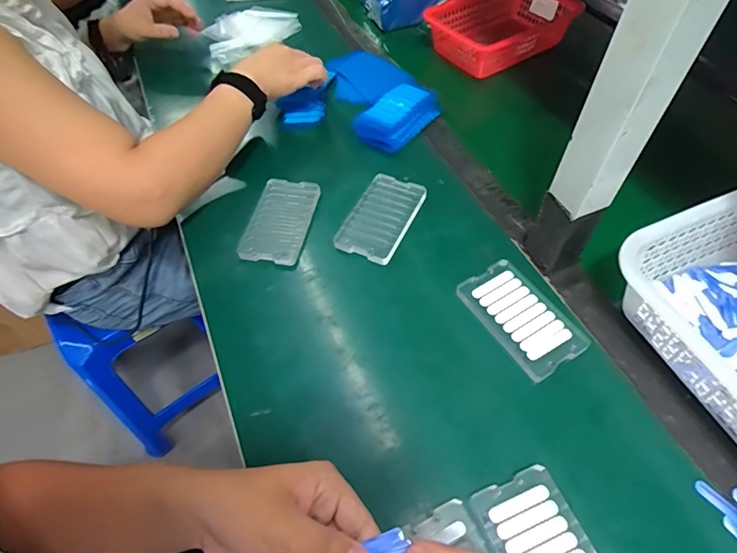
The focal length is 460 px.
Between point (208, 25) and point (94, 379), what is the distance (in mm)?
700

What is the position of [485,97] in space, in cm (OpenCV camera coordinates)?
(20.5, -31.3, 80.0)

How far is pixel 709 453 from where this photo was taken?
1.265 ft

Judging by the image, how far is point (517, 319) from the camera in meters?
0.453

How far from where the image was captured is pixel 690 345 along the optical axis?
1.307 feet

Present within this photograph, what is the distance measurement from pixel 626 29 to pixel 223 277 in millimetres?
433

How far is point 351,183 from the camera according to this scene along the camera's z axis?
23.31 inches

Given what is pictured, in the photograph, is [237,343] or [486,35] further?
[486,35]

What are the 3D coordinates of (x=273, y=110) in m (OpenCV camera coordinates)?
(-0.142, -0.249, 0.686)

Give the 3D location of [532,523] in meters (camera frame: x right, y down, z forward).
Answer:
(0.126, 0.191, 0.352)

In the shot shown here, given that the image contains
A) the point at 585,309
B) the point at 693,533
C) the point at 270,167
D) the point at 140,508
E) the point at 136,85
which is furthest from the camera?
the point at 136,85

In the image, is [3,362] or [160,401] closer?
[160,401]

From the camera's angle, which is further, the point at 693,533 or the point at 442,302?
the point at 442,302

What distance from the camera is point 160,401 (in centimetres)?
112.6

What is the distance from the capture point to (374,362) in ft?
1.476

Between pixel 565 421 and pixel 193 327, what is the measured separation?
1.080m

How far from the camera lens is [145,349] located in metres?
1.245

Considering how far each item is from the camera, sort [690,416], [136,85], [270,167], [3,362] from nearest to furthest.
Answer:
[690,416] < [270,167] < [136,85] < [3,362]

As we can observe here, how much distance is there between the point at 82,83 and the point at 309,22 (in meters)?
0.403

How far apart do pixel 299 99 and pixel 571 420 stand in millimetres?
557

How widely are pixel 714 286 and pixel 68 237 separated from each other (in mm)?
786

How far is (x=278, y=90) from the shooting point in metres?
0.599

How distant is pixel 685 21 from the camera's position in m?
0.278
